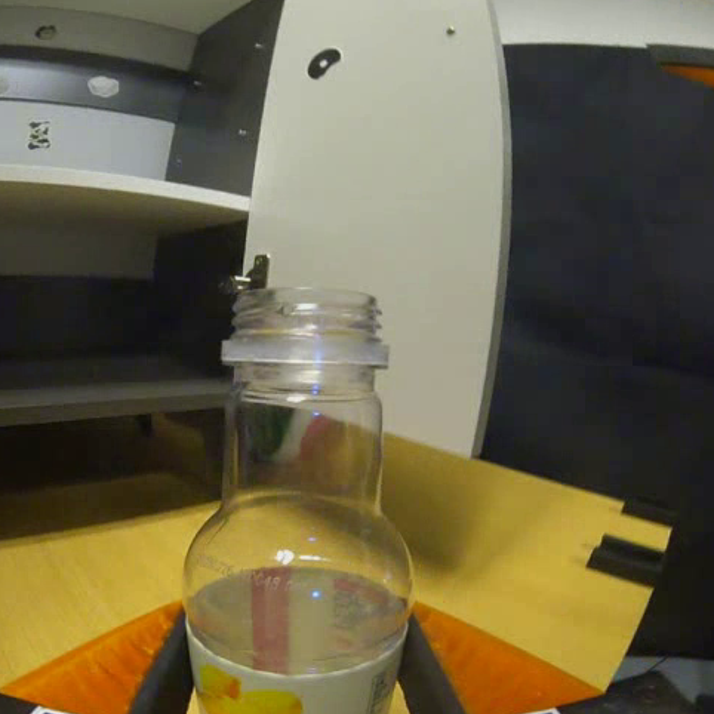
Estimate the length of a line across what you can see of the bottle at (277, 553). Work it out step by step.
True span: about 5.4 cm
Opposite edges: (188, 553), (408, 553)
Apparent span = 408 - 188 = 220 px
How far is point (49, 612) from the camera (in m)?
0.267
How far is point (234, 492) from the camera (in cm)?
11.1
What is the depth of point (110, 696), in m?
0.083
